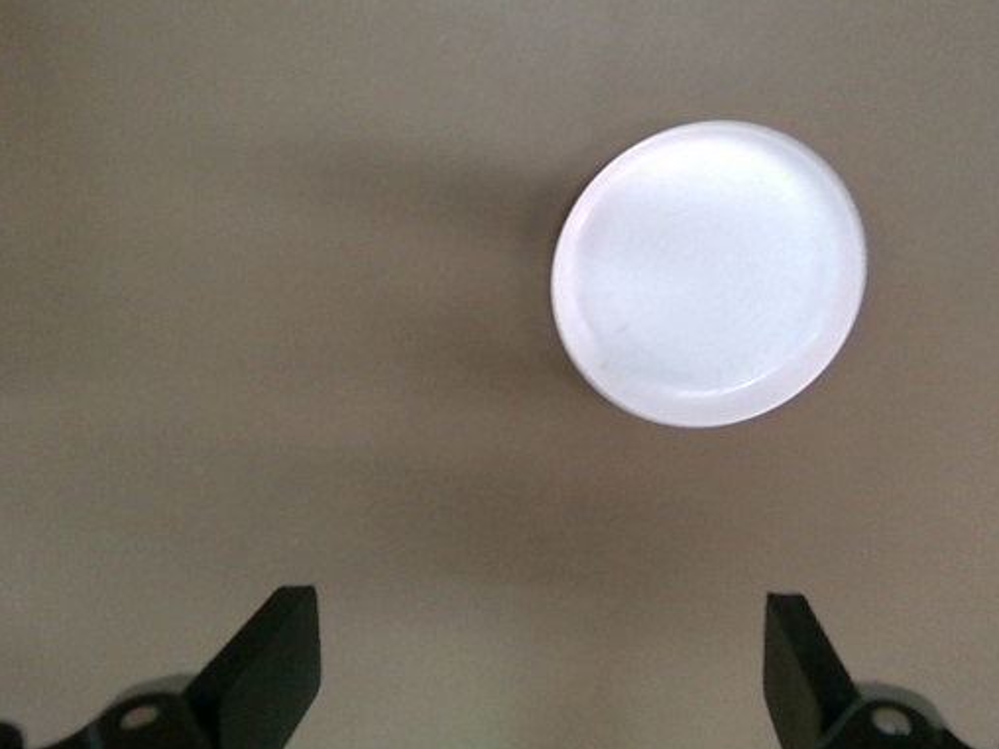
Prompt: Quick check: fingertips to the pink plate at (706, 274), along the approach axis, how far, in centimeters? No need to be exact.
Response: 31 cm.

